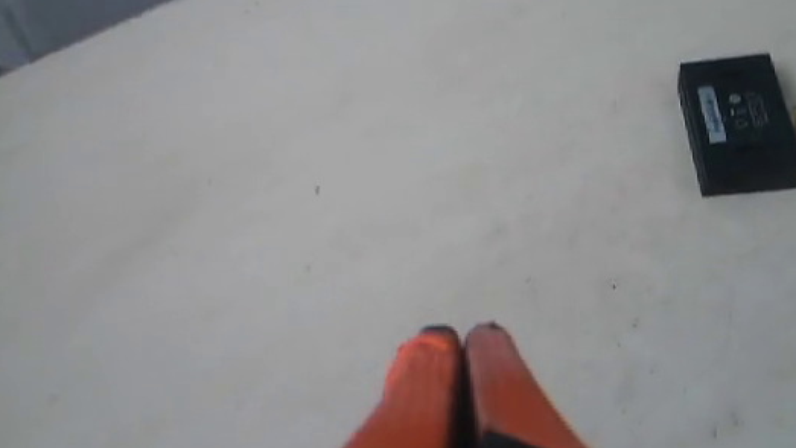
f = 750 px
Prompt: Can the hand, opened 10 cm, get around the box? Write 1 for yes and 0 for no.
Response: 1

